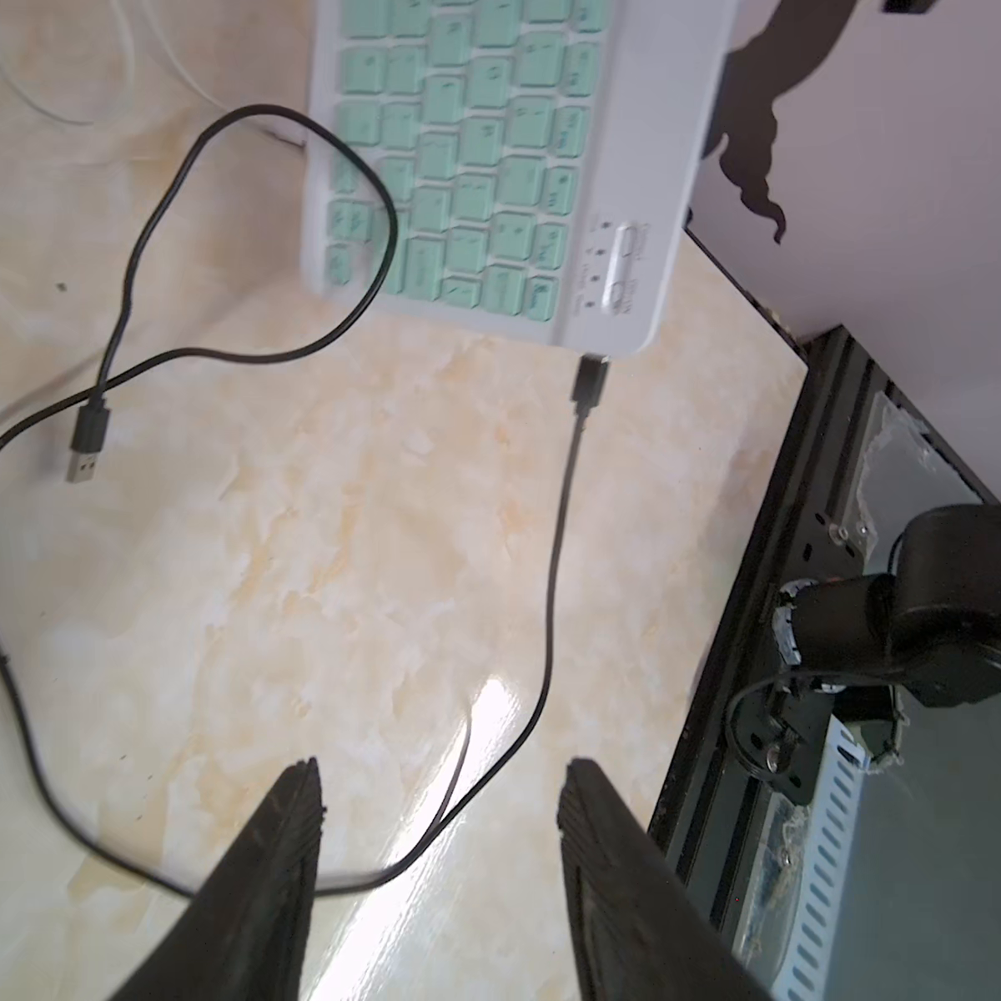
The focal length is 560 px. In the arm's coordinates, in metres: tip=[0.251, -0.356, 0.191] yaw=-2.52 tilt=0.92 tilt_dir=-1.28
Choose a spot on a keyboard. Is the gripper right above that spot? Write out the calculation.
Keyboard: pixel (492, 174)
Going straight down, the gripper lands at: (277, 750)
Gap right in the image ~ 0.036 m
Gap up in the image ~ 0.184 m
Image right, in the arm's axes = (cos(yaw), sin(yaw)) = (cos(-2.52), sin(-2.52)) = (-0.813, -0.582)
Image up, in the arm's axes = (-sin(yaw), cos(yaw)) = (0.582, -0.813)
Move = gap right * image right + gap up * image up = 0.036 * (-0.813, -0.582) + 0.184 * (0.582, -0.813) = (0.078, -0.171) m
New position = tip + move = (0.251, -0.356) + (0.078, -0.171) = (0.329, -0.527) m
Length of the move = sqrt(0.078**2 + (-0.171)**2) = 0.188 m
Lined up (within 0.02 m)? 0.188 >= 0.02, so no
